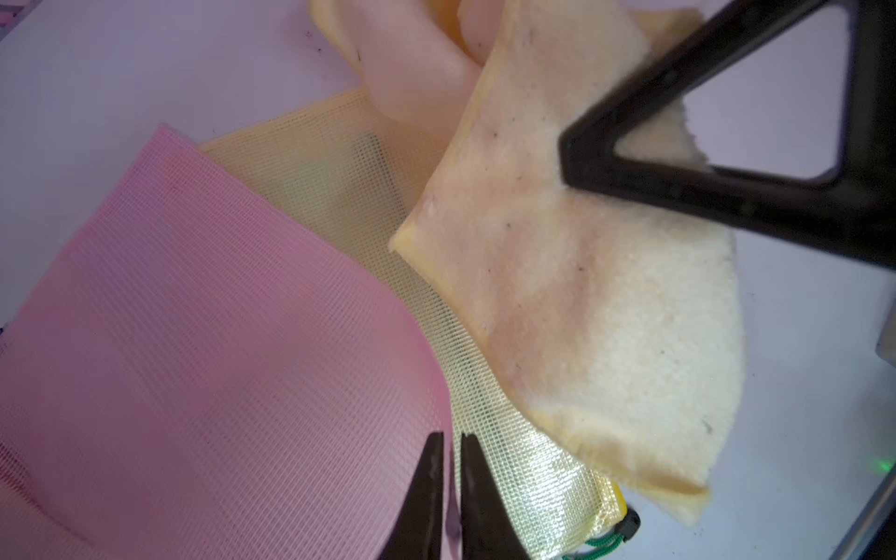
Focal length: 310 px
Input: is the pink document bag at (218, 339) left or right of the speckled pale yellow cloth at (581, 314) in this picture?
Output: left
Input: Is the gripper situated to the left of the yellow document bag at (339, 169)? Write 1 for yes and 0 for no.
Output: 0
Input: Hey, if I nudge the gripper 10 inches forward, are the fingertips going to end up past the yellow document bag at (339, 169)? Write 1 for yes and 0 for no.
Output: 1
